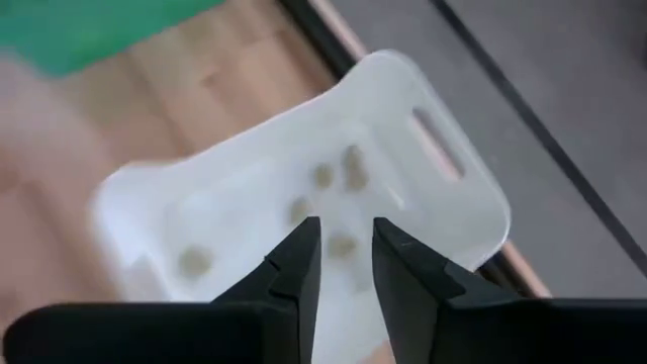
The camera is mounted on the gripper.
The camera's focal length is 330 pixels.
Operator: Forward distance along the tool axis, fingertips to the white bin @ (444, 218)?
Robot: approximately 0.110 meters
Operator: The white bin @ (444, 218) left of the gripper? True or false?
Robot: false
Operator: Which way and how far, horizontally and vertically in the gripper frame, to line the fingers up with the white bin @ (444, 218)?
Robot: right: 0.075 meters, then down: 0.051 meters
